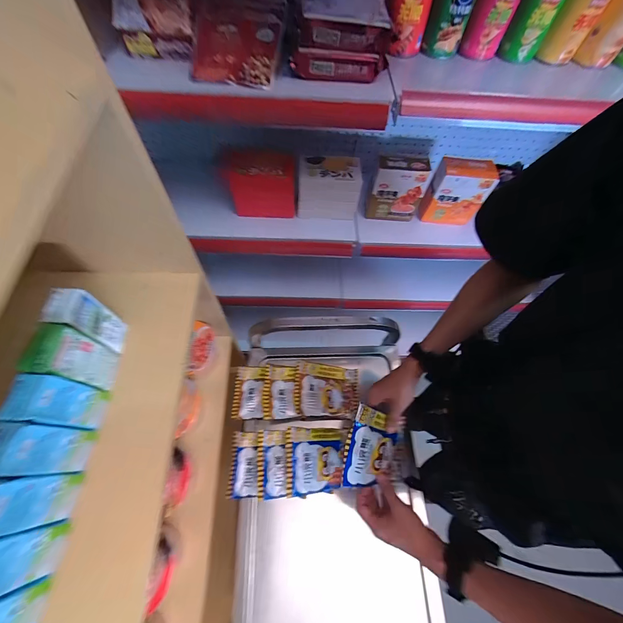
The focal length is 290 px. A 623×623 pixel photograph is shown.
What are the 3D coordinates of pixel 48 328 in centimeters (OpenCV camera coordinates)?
(-30.9, 2.0, 34.3)

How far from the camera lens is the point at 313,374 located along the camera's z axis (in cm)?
71.2

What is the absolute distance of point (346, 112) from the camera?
1.477ft

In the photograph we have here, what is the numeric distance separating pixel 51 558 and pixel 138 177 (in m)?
0.463

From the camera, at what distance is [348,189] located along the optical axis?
26.53 inches

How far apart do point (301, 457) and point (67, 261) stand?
0.570 meters

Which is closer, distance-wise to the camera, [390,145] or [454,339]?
[454,339]

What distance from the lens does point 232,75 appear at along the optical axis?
443mm

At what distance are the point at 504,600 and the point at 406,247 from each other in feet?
2.065

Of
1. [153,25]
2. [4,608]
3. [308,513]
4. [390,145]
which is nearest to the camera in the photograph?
[4,608]

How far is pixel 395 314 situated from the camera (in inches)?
40.11

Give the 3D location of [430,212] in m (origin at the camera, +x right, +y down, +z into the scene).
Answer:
(0.297, -0.249, 0.731)

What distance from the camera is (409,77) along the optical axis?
0.526 meters

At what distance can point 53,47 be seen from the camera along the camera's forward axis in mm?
234

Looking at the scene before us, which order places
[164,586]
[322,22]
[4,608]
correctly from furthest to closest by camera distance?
[164,586] → [322,22] → [4,608]

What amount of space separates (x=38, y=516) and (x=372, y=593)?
622 millimetres

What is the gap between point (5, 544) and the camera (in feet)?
0.946

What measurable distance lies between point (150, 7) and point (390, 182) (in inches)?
19.87

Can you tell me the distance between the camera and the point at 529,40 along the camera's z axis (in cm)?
48.8

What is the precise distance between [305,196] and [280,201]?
0.061 m

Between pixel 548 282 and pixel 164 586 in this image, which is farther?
pixel 164 586

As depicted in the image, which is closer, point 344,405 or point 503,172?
point 344,405

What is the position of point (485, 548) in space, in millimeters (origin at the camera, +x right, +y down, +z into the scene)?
(246, 335, 414)
